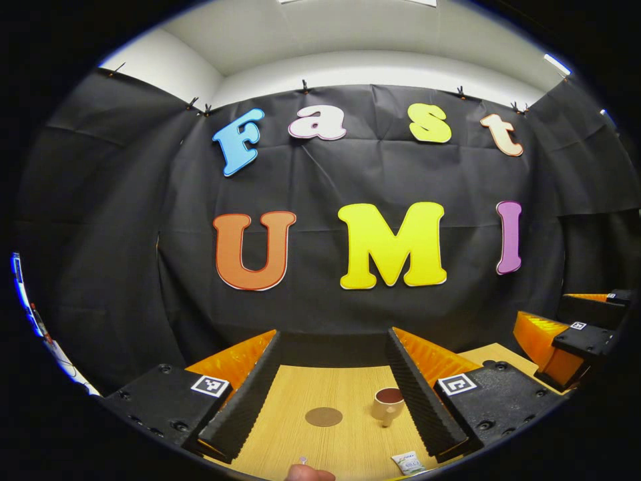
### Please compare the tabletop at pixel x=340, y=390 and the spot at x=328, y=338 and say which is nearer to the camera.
the tabletop at pixel x=340, y=390

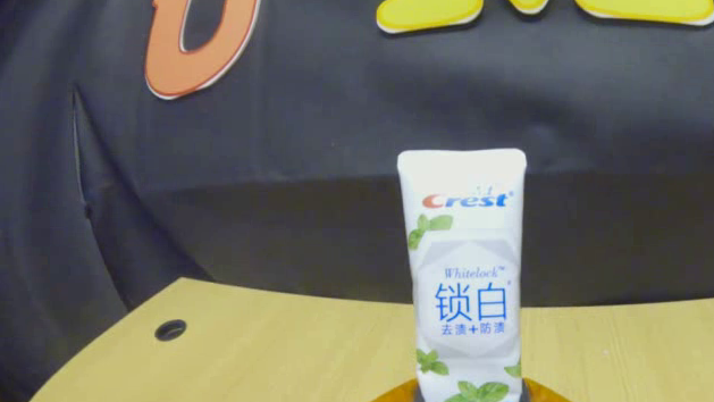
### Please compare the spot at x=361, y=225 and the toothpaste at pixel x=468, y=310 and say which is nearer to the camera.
the toothpaste at pixel x=468, y=310

